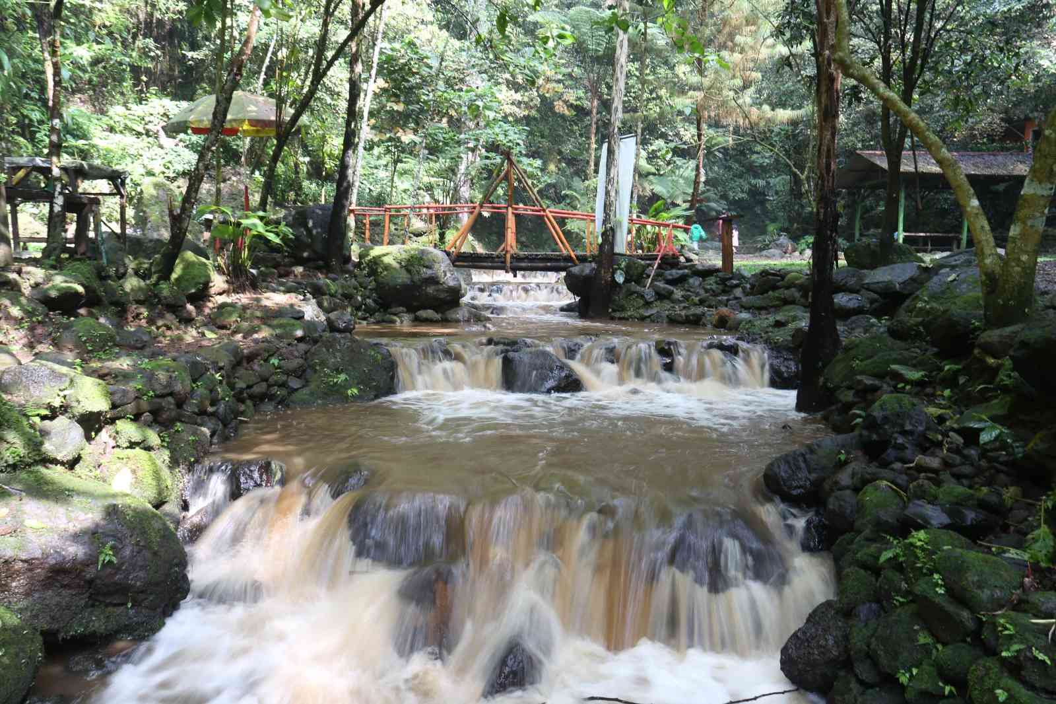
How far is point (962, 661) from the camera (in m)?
3.301
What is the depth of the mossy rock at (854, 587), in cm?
408.6
